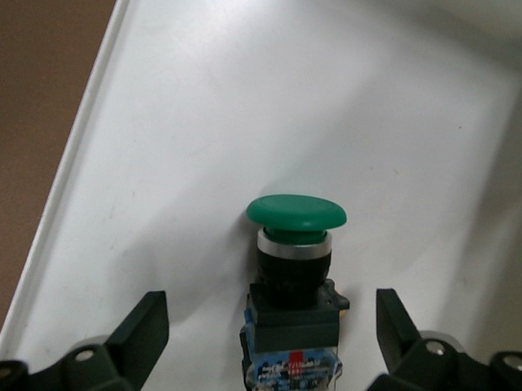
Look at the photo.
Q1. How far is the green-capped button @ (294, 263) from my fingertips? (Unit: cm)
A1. 3.9

